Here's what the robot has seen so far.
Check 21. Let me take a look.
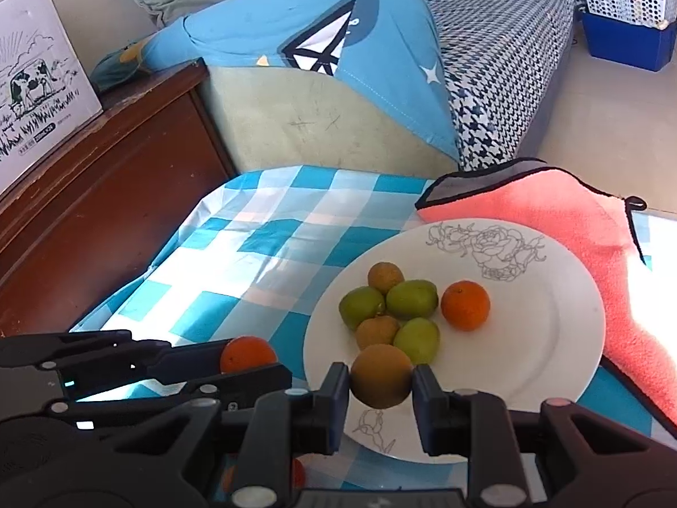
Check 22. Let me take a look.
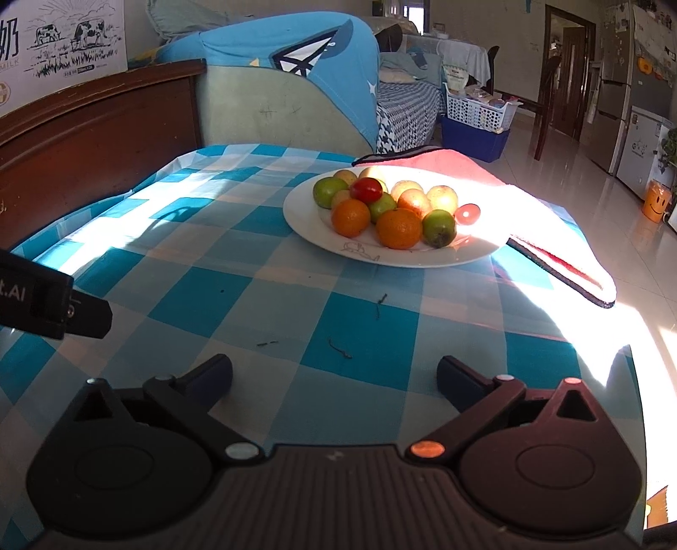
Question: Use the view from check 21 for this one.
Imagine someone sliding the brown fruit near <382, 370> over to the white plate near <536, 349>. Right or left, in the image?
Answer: right

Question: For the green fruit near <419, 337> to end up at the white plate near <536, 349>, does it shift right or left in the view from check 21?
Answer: right

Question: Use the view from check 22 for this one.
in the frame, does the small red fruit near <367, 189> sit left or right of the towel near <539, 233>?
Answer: left

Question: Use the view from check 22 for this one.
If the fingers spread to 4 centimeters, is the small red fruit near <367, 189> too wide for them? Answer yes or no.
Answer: No

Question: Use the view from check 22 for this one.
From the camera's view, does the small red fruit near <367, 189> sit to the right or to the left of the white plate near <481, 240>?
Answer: left

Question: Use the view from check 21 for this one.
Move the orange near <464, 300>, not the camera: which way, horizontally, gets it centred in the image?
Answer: left

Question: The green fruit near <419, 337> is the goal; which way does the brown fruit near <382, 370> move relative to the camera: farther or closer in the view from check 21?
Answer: farther

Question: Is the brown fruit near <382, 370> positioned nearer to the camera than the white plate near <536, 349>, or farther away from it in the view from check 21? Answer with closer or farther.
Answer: closer

